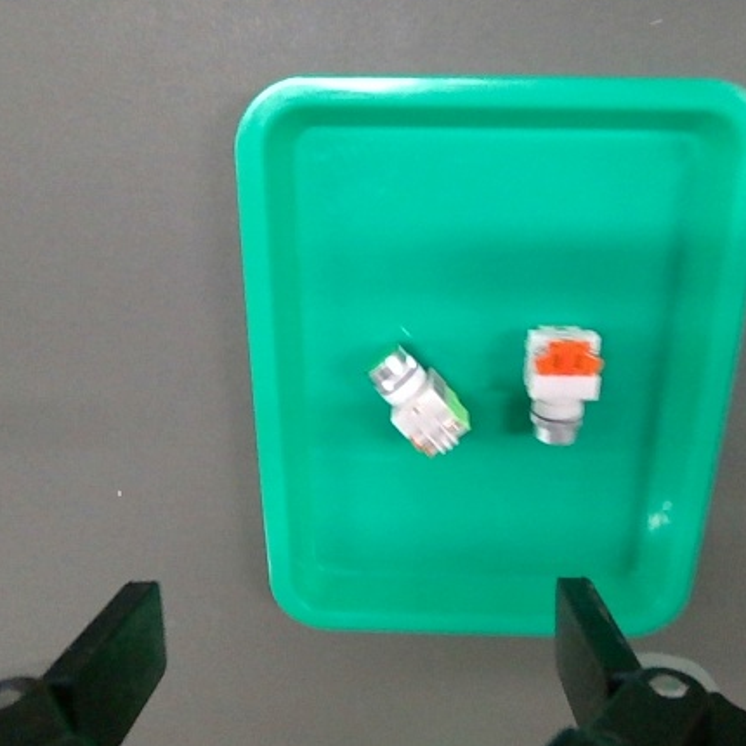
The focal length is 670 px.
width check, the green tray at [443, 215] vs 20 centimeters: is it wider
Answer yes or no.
yes

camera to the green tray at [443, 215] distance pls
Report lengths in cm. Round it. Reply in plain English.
Its depth is about 37 centimeters.

